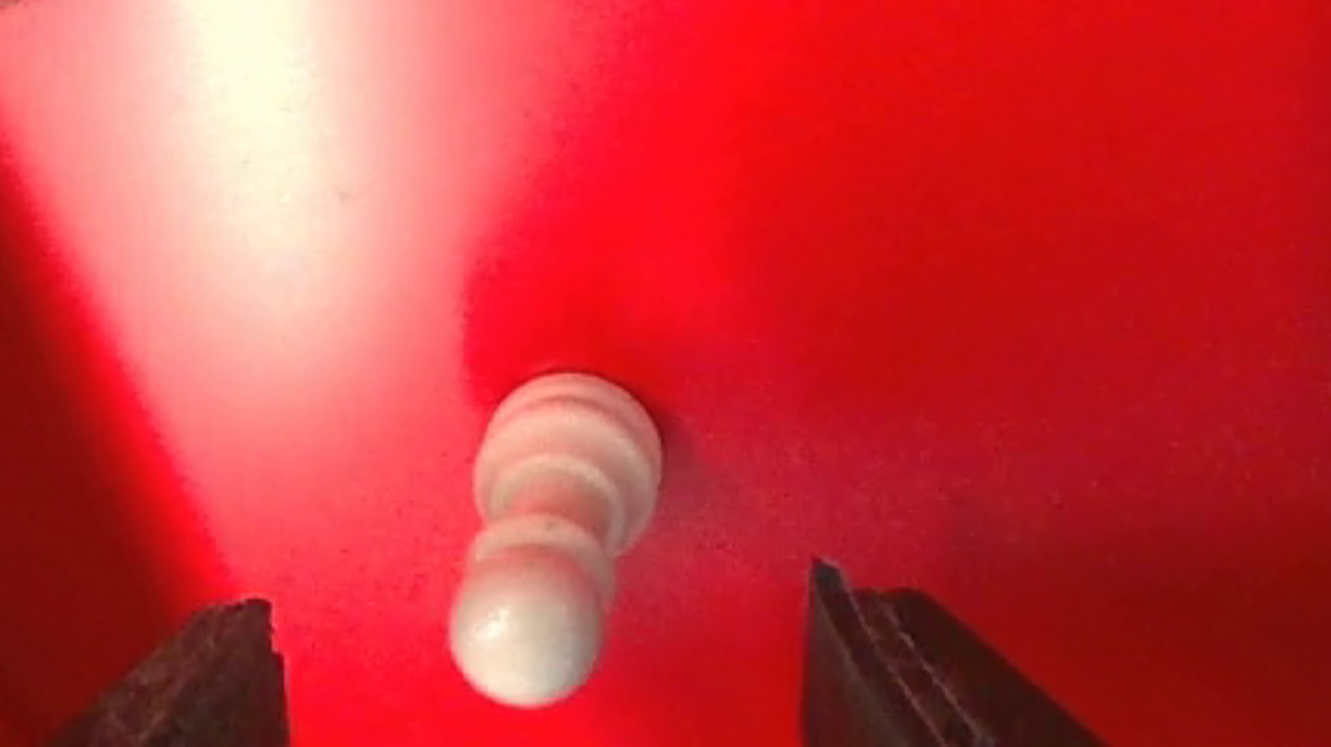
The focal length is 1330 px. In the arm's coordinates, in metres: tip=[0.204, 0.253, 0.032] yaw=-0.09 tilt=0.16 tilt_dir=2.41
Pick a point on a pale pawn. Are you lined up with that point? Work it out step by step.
Pale pawn: pixel (554, 535)
Going straight down, the gripper lands at: (569, 674)
Gap right in the image ≈ -0.001 m
Gap up in the image ≈ 0.009 m
Image right, in the arm's axes = (cos(yaw), sin(yaw)) = (cos(-0.09), sin(-0.09)) = (0.996, -0.090)
Image up, in the arm's axes = (-sin(yaw), cos(yaw)) = (0.090, 0.996)
Move = gap right · image right + gap up · image up = -0.001 · (0.996, -0.090) + 0.009 · (0.090, 0.996) = (0.000, 0.009) m
Target = tip + move = (0.204, 0.253) + (0.000, 0.009) = (0.204, 0.262) m
Length of the move = √(0.000² + 0.009²) = 0.009 m
Lined up (within 0.02 m)? 0.009 < 0.02, so yes
